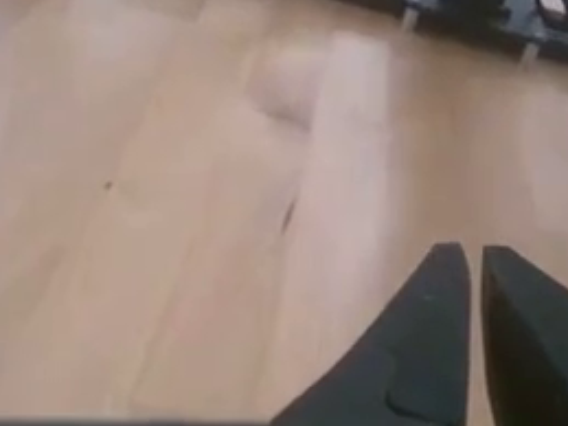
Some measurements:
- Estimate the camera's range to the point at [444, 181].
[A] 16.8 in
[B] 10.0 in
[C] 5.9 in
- [A]
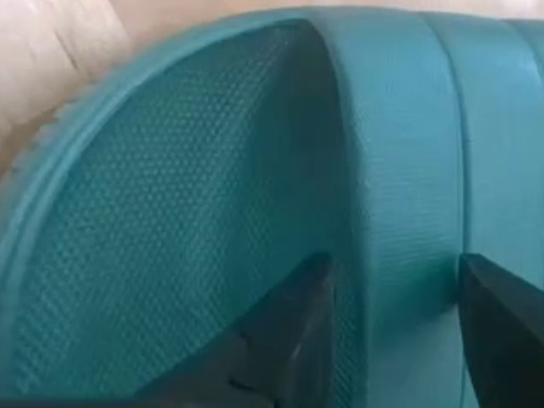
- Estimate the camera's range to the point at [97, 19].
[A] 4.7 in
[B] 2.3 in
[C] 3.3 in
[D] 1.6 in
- [A]
